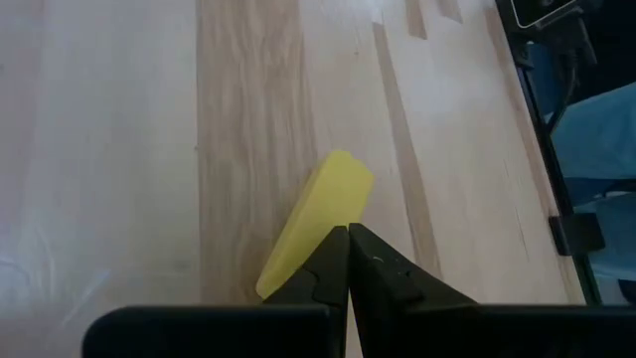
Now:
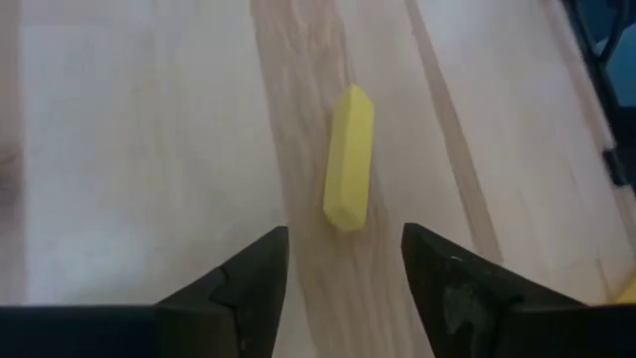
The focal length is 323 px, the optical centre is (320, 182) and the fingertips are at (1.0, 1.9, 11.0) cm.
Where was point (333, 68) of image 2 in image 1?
[286, 85]
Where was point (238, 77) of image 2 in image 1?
[164, 74]
